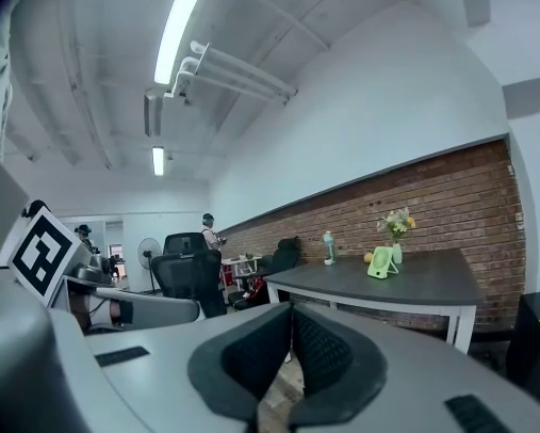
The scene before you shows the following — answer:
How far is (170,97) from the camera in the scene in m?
1.65

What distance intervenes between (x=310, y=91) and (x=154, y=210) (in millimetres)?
4609

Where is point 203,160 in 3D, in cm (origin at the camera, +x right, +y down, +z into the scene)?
(-167.2, -139.8, 391.4)

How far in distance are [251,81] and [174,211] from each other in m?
3.97

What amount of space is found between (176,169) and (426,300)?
508.8 cm

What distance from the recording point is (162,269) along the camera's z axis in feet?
3.42

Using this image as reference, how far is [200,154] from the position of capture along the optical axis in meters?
3.63

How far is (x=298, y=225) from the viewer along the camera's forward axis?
6.564 feet

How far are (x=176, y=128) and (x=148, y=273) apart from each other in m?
3.49

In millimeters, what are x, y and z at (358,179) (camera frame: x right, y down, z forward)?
(748, -327, 1239)

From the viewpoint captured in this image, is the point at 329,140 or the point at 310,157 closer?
the point at 329,140

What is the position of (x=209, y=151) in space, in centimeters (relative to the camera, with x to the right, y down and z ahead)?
(-142.1, -148.2, 358.9)

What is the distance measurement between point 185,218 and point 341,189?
4375 millimetres

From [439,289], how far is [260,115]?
118.21 inches

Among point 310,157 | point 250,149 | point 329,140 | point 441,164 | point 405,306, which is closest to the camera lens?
point 405,306

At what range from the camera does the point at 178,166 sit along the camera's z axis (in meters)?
4.03

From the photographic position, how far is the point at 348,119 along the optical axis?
1234mm

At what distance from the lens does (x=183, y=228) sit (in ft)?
14.55

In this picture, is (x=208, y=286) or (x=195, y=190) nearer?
(x=208, y=286)

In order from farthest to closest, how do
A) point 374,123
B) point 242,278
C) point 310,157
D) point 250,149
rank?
point 250,149 > point 242,278 > point 310,157 > point 374,123

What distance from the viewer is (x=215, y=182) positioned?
4454mm

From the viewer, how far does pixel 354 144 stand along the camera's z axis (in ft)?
3.98

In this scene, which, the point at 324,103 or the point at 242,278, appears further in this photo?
the point at 242,278
